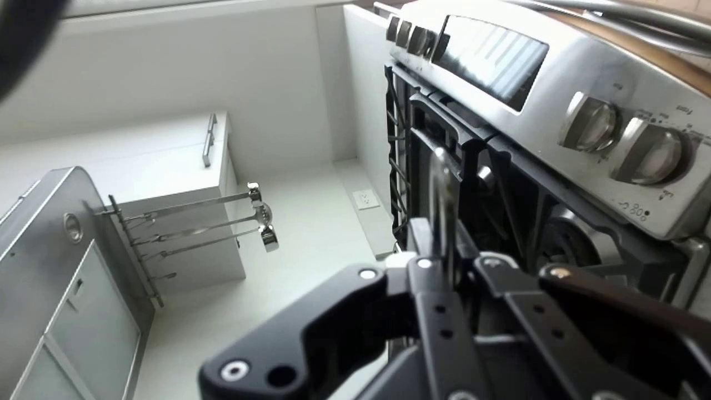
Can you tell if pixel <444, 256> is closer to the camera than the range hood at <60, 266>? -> yes
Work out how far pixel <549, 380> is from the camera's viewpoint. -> 3.1 in
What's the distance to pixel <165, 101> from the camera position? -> 61.3 in
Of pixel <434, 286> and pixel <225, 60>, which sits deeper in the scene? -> pixel <225, 60>
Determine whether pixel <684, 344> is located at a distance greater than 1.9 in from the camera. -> yes
